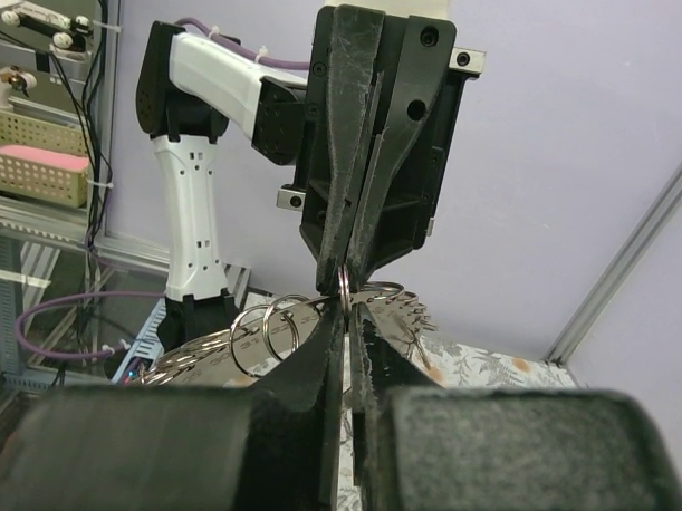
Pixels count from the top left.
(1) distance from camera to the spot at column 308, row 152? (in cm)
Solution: 22.1cm
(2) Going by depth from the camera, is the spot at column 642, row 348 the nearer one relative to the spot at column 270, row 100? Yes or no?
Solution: no
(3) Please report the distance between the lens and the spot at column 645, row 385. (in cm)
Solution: 77.4cm
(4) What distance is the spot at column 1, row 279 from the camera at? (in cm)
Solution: 78.1cm
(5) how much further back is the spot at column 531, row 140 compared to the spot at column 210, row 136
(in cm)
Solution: 24.8cm
